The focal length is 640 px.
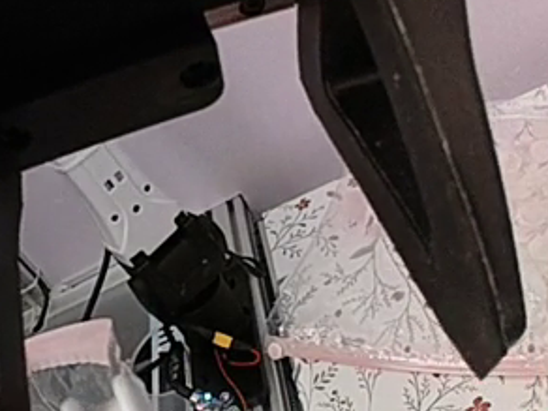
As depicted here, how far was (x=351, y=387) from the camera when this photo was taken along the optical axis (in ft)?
1.660

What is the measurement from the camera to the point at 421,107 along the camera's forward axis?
0.233ft

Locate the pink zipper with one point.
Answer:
(87, 357)

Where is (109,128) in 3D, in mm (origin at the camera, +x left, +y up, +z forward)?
(33, 16, 127)

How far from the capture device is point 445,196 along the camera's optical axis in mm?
71

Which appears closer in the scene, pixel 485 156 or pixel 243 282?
pixel 485 156

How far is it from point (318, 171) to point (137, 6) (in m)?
0.681

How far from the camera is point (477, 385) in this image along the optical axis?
455mm

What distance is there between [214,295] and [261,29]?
0.979 ft

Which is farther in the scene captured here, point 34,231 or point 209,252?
point 34,231

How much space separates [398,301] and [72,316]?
0.409m

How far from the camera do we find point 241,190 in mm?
786

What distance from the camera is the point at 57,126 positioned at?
12.0 cm

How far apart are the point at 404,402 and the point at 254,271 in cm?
23.3

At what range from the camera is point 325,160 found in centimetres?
77.6

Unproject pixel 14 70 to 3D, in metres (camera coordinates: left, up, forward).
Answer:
(0.045, 0.024, 0.104)

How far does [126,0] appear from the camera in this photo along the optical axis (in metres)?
0.103

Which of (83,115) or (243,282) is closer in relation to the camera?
(83,115)
